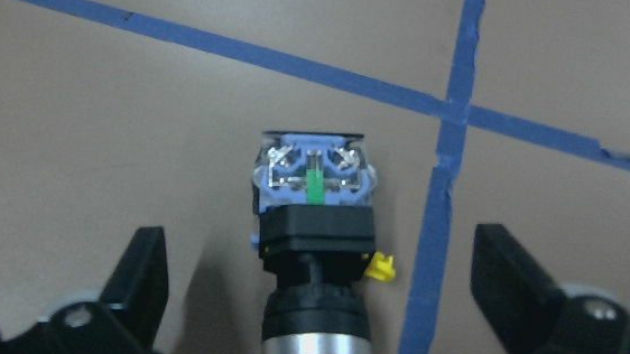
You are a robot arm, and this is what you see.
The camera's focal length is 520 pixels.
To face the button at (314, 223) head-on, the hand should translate 0.002 meters left and 0.010 meters up.
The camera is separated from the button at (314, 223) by 0.149 meters.
